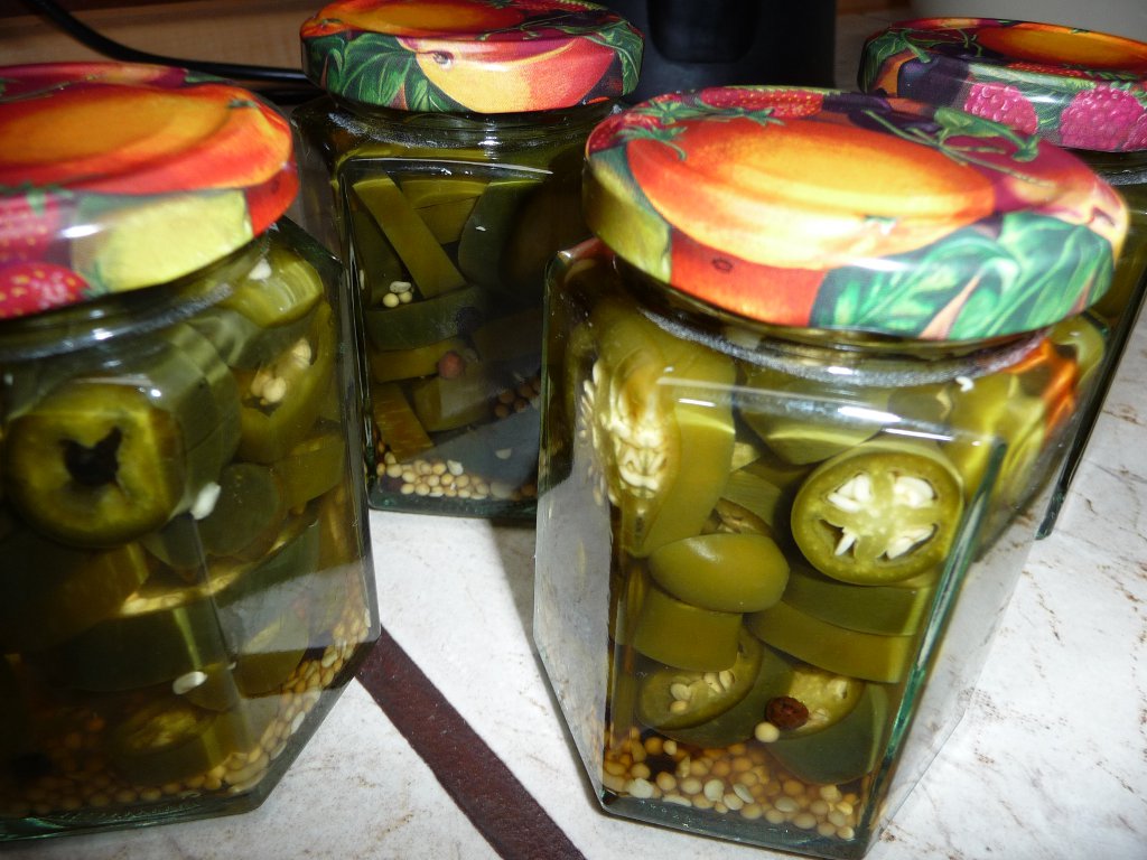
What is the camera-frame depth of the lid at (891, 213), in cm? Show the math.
Edges: (582, 182), (1124, 244)
Real size parallel to the image plane ≈ 6.7 cm
Size in the image = √((1124 - 582)² + (244 - 182)²) = 546 px
Focal length ≈ 930 px
Distance from the camera = focal length · real size / size in the image = 930 · 6.7 / 546 = 11.4 cm
